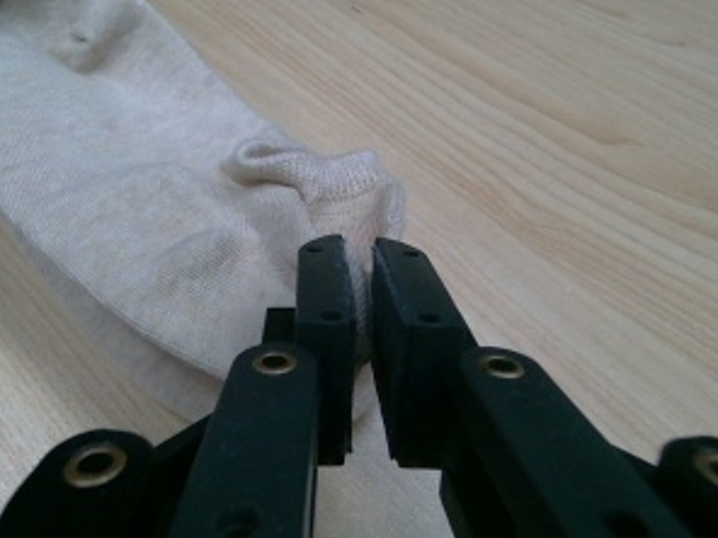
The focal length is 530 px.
[request] how far between the sock near (129, 204) and the spot at (59, 127)
(a) 42 mm
(b) 122 mm
(c) 72 mm
[reply] (a) 42 mm
[request] Under 230 mm from the camera, the sock near (129, 204)?
(a) Yes
(b) No
[reply] (a) Yes
[request] how far the spot at (580, 461) from the spot at (660, 340)
(a) 70 mm
(b) 134 mm
[reply] (b) 134 mm
[request] Camera distance of the spot at (660, 340)?
(a) 254 mm
(b) 168 mm
[reply] (b) 168 mm
[request] is the camera less than 80 mm away from the spot at (35, 185)
(a) Yes
(b) No
[reply] (b) No
[request] What distance separates the spot at (668, 347) from the camera?
(a) 167 mm
(b) 360 mm
[reply] (a) 167 mm
